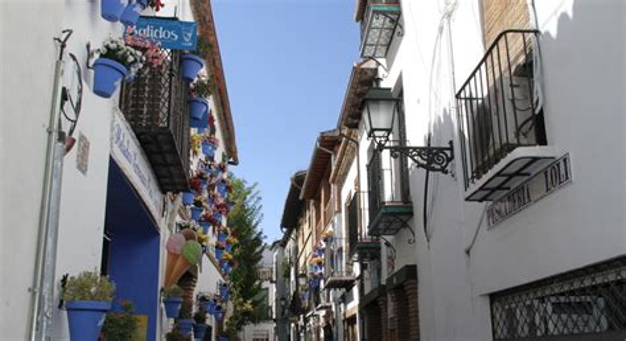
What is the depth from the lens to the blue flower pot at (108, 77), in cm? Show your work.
Opposite edges: (107, 58), (107, 98)
Physical size parallel to the image plane: about 29.8 cm
Apparent size = 98 - 58 = 40 px
Focal length: about 690 px
Depth = focal length * physical size / apparent size = 690 * 29.8 / 40 = 514.0 cm
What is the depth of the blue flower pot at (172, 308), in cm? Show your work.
Opposite edges: (172, 296), (172, 318)
Physical size parallel to the image plane: about 31.1 cm
Apparent size = 318 - 296 = 22 px
Depth = focal length * physical size / apparent size = 690 * 31.1 / 22 = 975.4 cm
